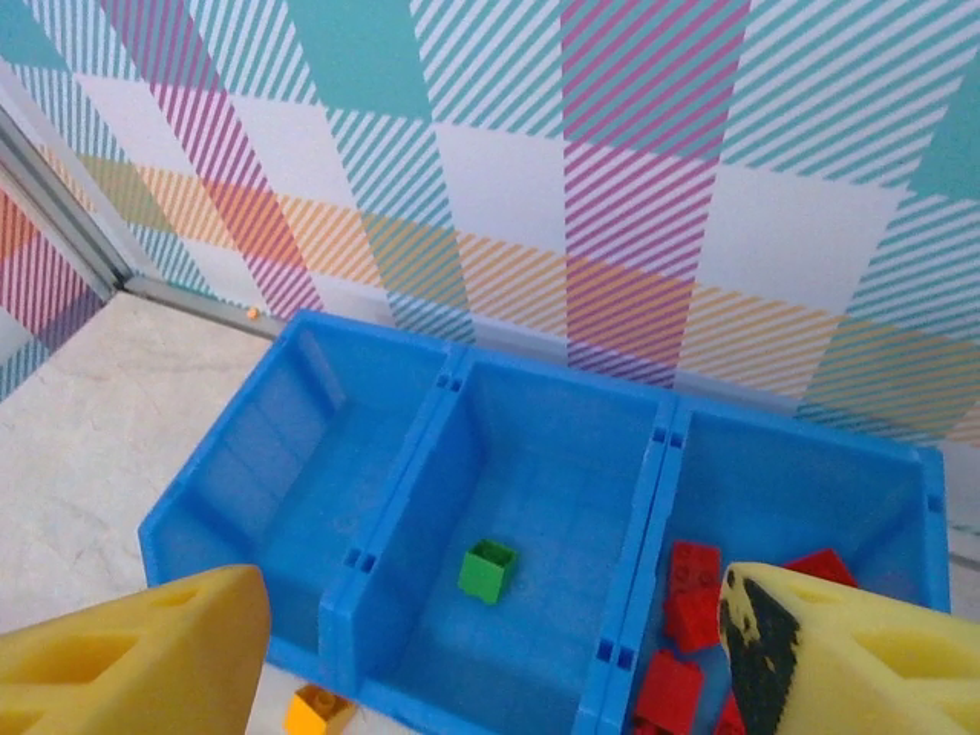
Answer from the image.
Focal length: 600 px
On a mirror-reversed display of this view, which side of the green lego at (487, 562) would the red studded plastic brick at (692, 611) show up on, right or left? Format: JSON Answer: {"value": "left"}
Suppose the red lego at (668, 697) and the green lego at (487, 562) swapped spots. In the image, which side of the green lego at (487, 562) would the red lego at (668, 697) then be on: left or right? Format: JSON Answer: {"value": "left"}
